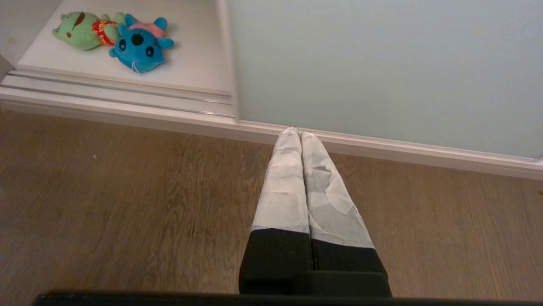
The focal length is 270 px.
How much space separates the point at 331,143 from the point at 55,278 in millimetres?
719

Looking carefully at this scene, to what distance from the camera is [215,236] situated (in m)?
0.662

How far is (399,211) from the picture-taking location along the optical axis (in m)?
0.717

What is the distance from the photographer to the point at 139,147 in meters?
0.750

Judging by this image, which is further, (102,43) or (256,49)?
(102,43)

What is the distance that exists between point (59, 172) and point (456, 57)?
0.924m

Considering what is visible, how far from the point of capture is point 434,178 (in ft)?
2.504

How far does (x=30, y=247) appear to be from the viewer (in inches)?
24.67

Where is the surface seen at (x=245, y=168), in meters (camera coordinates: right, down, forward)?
(-0.071, 0.040, 0.741)

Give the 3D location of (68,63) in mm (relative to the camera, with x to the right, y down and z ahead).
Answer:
(-575, -255, 765)

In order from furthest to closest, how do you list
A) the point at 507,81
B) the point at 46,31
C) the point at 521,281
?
the point at 46,31
the point at 521,281
the point at 507,81

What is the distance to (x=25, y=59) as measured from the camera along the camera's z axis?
76.4cm

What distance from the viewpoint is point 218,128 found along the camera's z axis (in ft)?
2.445

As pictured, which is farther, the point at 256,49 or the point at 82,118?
the point at 82,118

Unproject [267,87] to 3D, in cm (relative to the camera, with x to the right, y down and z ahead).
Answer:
(-0.9, -14.2, 58.8)

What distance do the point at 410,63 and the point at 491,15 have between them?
0.399 ft

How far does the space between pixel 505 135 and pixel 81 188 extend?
104.2 centimetres

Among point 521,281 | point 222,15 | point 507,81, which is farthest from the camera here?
point 521,281

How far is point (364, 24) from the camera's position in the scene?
42.9 cm

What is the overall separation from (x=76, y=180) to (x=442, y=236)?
3.128ft

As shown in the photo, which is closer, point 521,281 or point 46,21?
point 521,281

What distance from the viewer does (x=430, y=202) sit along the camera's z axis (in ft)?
2.406

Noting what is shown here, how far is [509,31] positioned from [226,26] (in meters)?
0.440
